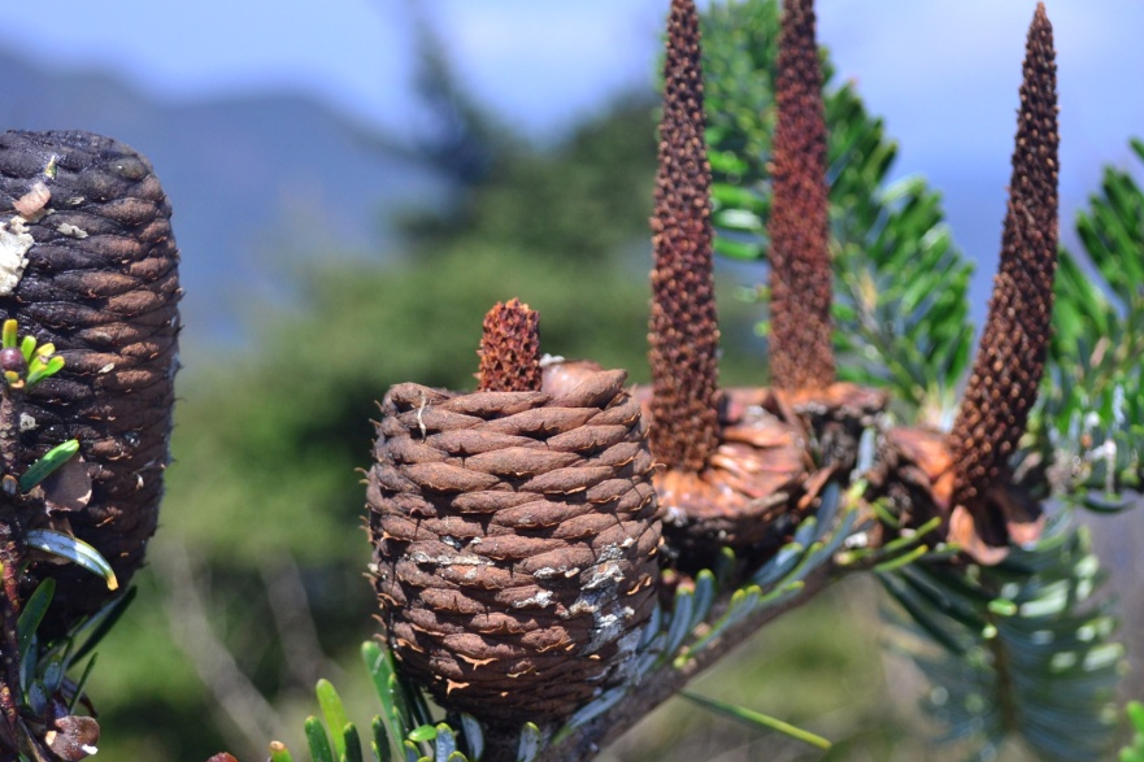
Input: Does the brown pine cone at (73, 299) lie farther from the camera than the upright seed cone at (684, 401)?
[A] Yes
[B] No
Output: B
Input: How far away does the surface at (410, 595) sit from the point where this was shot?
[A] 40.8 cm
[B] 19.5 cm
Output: B
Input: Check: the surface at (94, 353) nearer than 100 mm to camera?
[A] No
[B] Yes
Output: A
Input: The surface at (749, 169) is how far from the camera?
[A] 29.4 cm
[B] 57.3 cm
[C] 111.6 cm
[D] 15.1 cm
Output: A
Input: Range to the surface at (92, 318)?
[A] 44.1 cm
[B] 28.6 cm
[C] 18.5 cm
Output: C
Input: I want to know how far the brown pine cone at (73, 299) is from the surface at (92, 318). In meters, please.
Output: 0.003 m.
